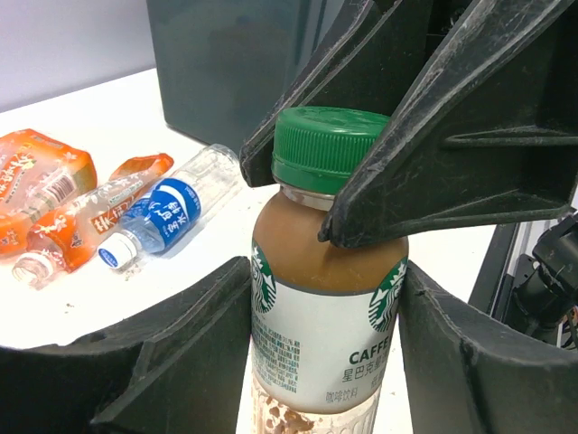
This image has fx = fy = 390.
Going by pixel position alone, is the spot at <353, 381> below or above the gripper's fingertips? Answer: Below.
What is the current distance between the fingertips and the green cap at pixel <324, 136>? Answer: Around 2.6 in.
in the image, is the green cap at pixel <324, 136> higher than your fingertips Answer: Yes.
